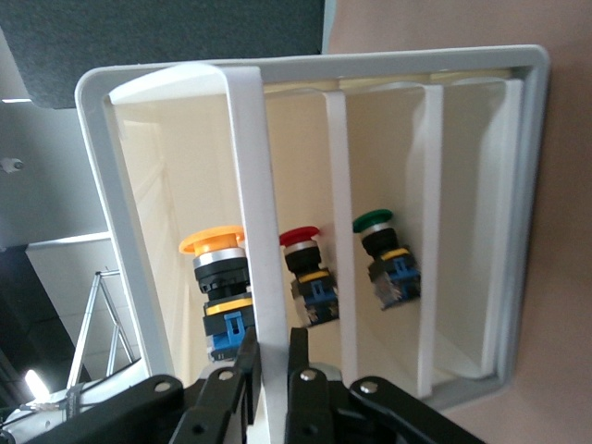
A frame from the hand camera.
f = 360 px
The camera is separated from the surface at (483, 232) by 29.5 cm.
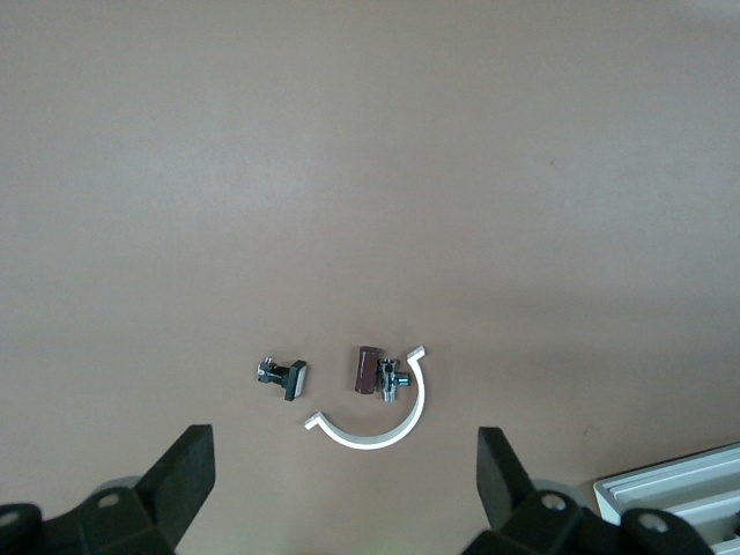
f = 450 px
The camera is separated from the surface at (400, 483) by 65.6 cm.
